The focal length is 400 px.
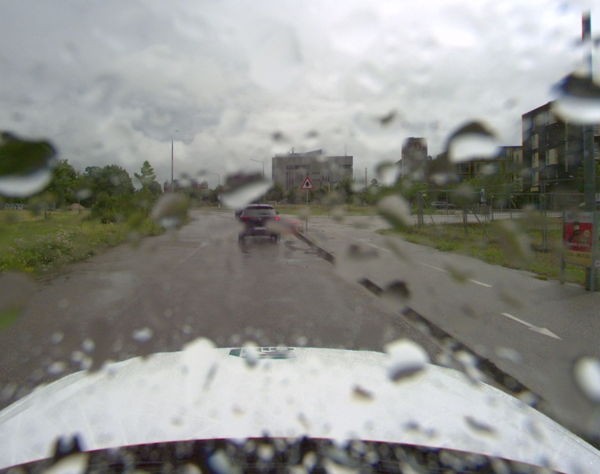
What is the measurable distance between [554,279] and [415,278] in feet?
7.90

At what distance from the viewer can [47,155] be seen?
2601cm

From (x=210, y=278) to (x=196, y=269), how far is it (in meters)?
1.11

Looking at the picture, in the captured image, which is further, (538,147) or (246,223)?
(538,147)

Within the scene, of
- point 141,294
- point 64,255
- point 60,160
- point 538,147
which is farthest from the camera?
point 538,147

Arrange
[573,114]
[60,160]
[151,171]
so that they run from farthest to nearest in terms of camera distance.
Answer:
1. [573,114]
2. [151,171]
3. [60,160]

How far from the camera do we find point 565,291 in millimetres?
6775

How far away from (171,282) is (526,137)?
76789 millimetres

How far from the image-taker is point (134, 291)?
6.97 metres

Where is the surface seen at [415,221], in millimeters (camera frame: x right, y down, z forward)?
(4987, -748, 18351)

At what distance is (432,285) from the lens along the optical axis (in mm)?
7150

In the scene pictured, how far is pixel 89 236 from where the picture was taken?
12.9 m

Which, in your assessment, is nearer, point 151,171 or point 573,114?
point 151,171

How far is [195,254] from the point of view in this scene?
12.3 metres

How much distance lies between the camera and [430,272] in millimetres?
8446

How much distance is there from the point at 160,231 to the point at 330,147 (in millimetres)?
10824

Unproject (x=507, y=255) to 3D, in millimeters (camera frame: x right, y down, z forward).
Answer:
(4952, 399, 10353)

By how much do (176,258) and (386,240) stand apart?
8223 millimetres

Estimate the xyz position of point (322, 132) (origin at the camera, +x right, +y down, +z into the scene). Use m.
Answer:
(1.07, -5.47, 20.75)

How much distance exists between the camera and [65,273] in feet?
34.0

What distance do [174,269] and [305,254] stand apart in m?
4.54

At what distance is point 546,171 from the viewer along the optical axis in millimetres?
65108

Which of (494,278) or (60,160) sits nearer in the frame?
(494,278)
